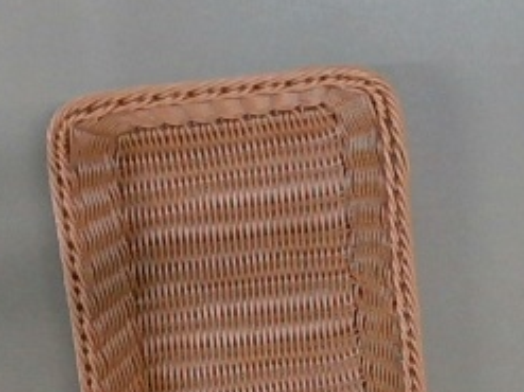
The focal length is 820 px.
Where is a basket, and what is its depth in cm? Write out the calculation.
Location: (234, 229)
Endpoints: (75, 326), (415, 293)
Span in the image = √((415 − 75)² + (326 − 293)²) = 342 px
Physical span ≈ 23.9 cm
Depth = focal length × physical span ÷ span in the image = 820 × 23.9 ÷ 342 = 57.3 cm
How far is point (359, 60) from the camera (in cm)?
60.9
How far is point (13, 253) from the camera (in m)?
0.639
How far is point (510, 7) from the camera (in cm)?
59.9
